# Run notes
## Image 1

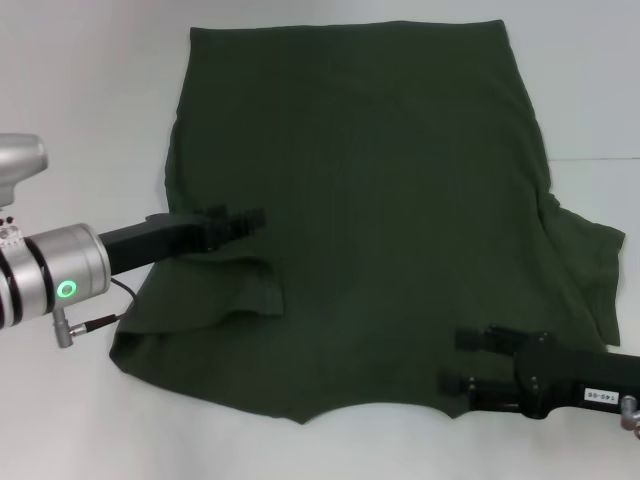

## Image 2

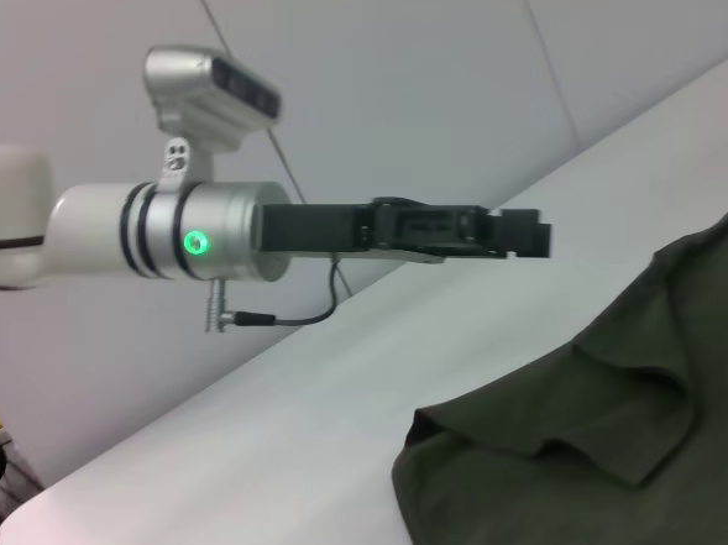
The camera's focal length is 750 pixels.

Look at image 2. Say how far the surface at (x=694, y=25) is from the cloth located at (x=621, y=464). Best guess: 891 millimeters.
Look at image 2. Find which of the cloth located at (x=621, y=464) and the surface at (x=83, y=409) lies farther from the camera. The surface at (x=83, y=409) is the farther one.
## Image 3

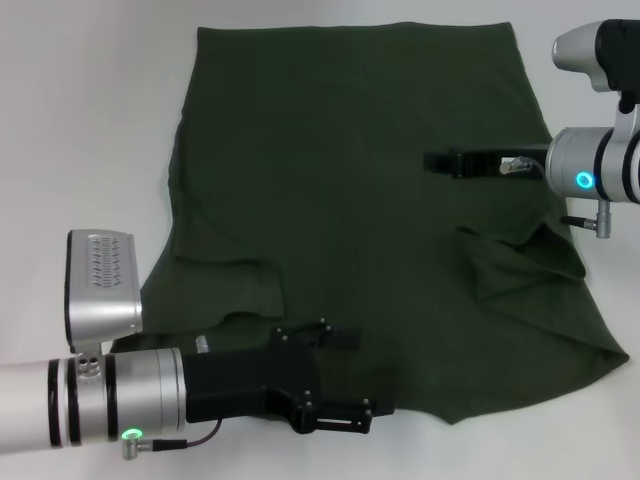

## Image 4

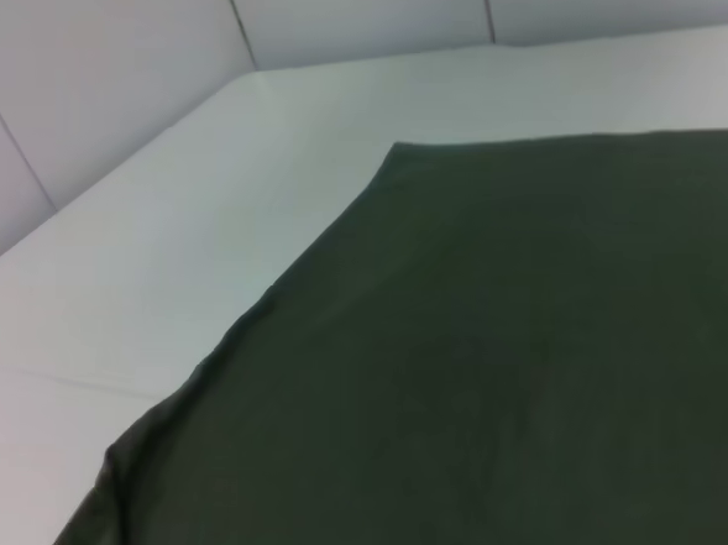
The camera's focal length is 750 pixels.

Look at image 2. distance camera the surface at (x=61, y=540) Roughly 648 millimeters from the viewpoint.
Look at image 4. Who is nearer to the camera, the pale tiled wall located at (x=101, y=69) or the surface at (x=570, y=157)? Should be the surface at (x=570, y=157).
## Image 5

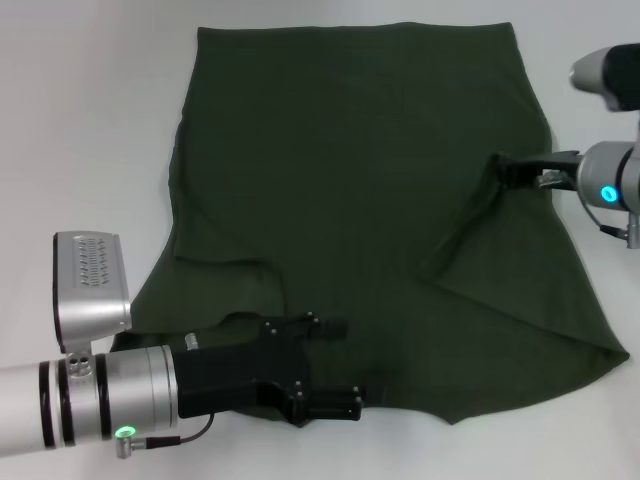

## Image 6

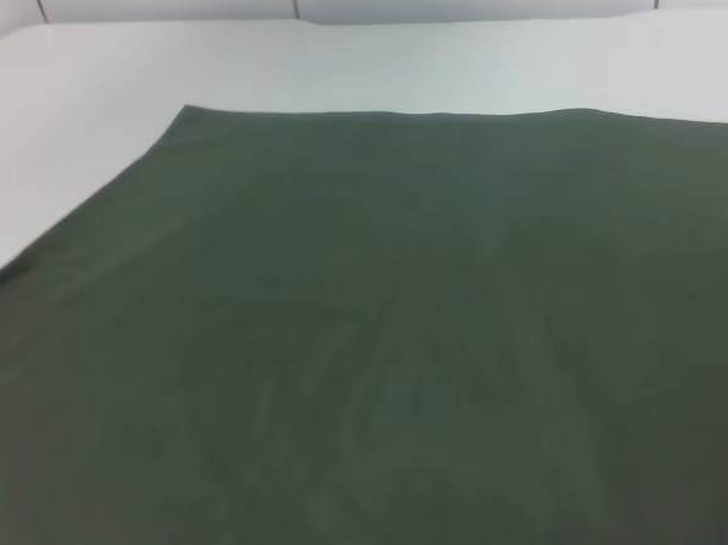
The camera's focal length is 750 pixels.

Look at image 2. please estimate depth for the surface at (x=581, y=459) 412 millimeters, roughly.
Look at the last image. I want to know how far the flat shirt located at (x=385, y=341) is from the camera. Its depth is about 405 millimeters.
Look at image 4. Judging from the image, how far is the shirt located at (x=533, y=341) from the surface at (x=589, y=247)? Around 97 millimeters, point to point.
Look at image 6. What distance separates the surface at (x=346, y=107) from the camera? The camera is 660 millimeters from the surface at (x=346, y=107).
